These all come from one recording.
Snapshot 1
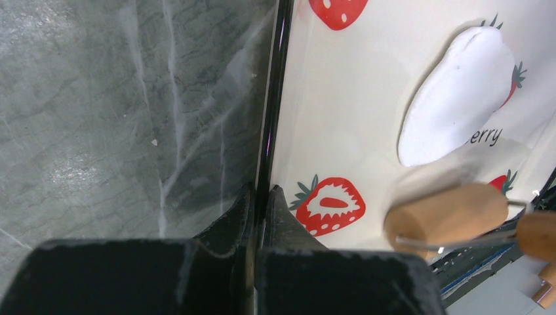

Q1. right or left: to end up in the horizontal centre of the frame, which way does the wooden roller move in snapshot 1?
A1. left

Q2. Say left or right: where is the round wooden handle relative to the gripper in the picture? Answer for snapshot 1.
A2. right

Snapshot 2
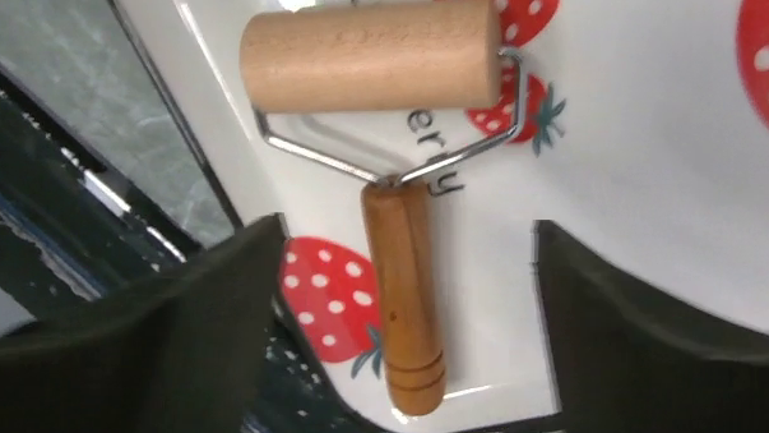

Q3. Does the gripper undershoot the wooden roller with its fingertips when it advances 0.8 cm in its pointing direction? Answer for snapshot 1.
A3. yes

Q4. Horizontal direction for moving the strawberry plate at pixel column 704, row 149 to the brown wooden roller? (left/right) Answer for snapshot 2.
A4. left

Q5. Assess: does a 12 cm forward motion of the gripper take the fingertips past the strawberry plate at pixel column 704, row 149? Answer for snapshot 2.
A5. yes

